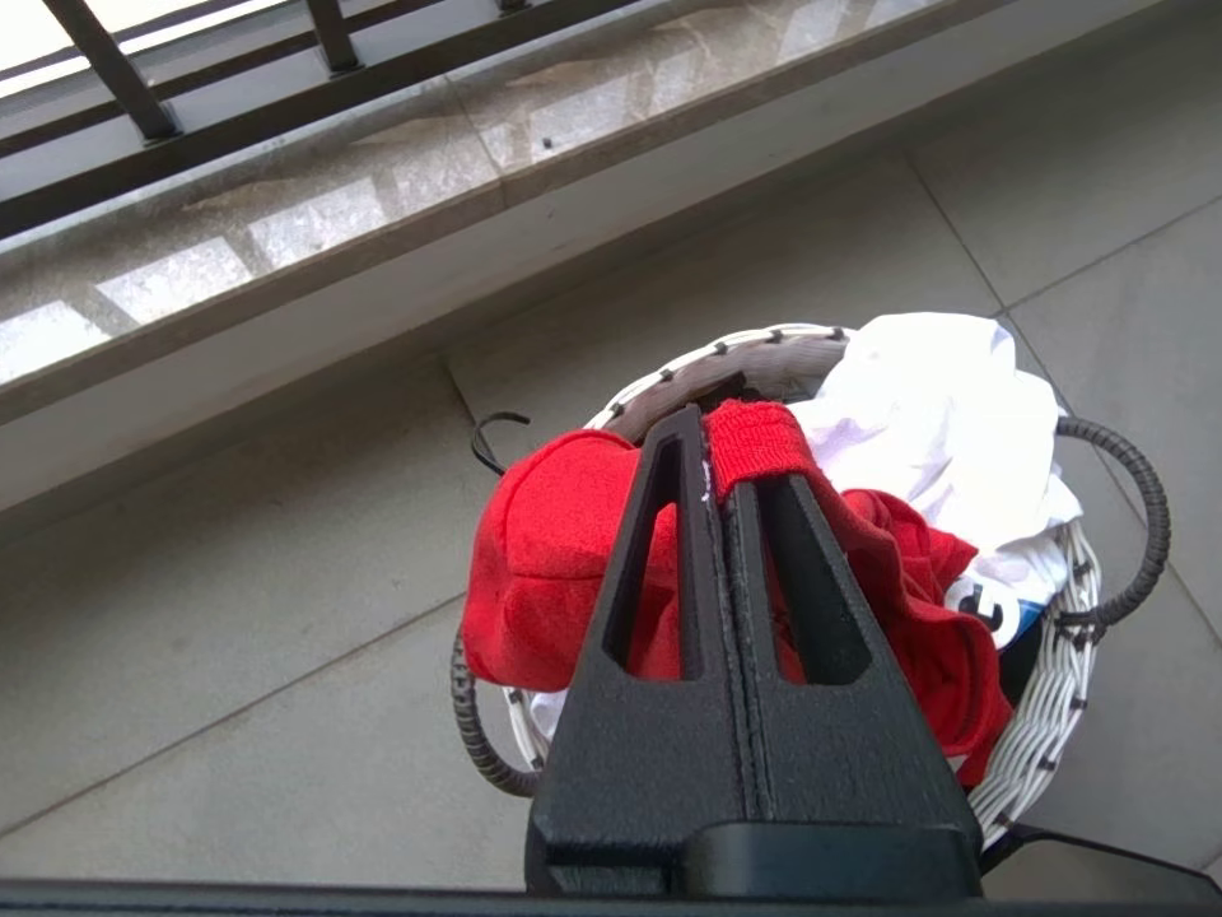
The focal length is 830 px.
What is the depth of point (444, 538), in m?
0.846
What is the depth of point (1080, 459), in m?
0.932
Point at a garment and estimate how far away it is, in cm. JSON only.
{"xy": [927, 422], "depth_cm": 52.5}
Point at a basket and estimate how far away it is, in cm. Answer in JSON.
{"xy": [786, 354], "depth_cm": 56.2}
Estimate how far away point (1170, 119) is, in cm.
105.1
